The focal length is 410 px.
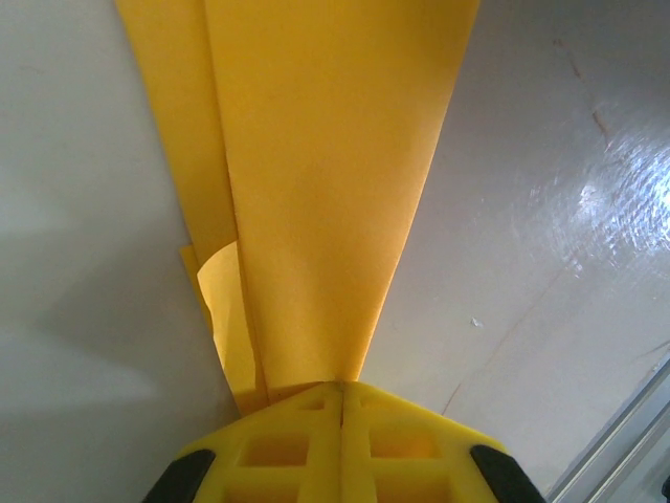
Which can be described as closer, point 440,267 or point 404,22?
point 404,22

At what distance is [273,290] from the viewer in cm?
7.4

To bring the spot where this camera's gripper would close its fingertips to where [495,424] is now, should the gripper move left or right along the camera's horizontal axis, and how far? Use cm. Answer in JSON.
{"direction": "right", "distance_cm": 4.9}

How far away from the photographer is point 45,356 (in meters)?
0.064

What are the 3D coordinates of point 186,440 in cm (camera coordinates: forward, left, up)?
(8.0, 2.9, -3.7)

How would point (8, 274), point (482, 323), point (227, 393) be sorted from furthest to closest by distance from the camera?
point (482, 323)
point (227, 393)
point (8, 274)

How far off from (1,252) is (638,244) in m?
0.163

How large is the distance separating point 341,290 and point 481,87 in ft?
0.166

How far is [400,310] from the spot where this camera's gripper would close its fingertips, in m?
0.025

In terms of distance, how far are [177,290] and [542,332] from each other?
4.16 inches

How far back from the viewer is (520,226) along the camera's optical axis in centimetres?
10.4

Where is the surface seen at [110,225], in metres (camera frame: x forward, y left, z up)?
(0.062, 0.034, 0.004)

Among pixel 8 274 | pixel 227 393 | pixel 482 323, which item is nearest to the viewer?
pixel 8 274

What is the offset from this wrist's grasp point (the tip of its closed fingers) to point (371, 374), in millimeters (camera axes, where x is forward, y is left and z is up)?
(4, -7, 6)

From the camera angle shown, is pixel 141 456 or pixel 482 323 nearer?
pixel 141 456

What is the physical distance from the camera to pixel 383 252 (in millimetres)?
81

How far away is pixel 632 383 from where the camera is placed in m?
0.164

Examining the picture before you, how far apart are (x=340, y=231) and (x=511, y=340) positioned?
0.071m

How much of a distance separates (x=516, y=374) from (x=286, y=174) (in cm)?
9.8

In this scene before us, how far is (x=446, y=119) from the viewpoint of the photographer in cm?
8.3

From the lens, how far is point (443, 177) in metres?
0.088

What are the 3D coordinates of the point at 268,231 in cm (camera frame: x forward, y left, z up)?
(7.0, 1.1, 0.3)

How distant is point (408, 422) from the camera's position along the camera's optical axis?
0.072 m

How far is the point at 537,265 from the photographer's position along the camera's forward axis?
11.2cm

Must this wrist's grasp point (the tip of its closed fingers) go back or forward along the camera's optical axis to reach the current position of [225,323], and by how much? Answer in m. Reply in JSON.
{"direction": "back", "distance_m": 0.020}

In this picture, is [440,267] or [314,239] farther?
[440,267]

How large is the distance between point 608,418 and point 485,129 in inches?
5.70
